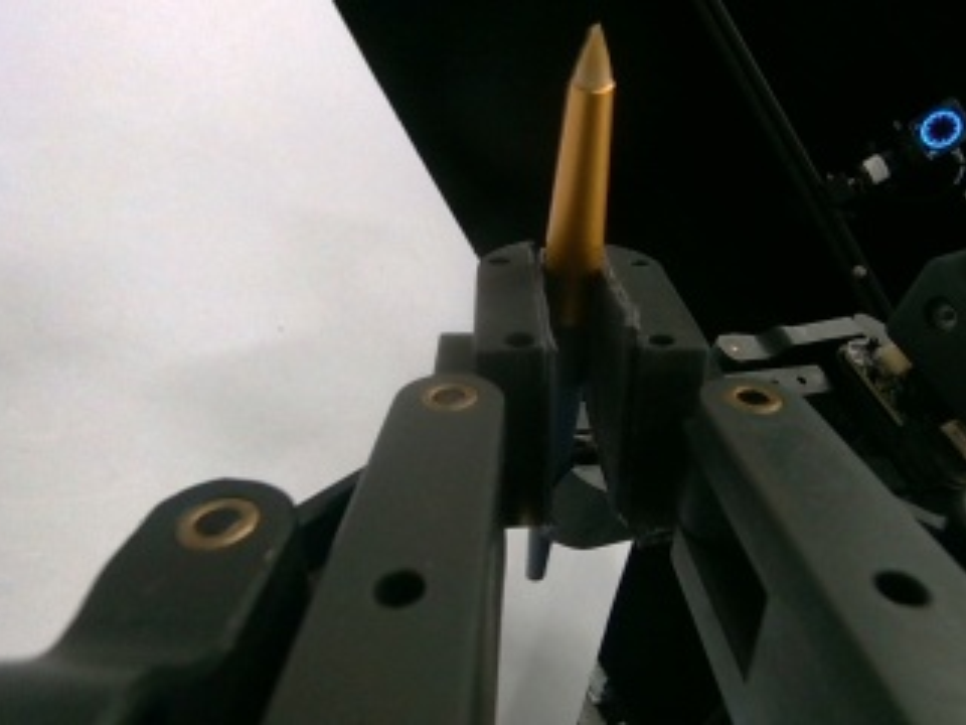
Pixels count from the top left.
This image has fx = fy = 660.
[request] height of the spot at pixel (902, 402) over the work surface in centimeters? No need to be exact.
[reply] It's 17 centimetres up.
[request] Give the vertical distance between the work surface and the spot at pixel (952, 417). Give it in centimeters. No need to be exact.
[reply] It's 18 centimetres up.
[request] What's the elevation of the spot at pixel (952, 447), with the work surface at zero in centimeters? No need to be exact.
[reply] It's 18 centimetres up.
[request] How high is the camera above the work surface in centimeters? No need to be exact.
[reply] It's 15 centimetres up.
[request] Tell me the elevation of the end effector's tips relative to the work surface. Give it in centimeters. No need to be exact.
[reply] The drop is 12 centimetres.
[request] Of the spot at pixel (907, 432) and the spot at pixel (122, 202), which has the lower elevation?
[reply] The spot at pixel (122, 202) is lower.
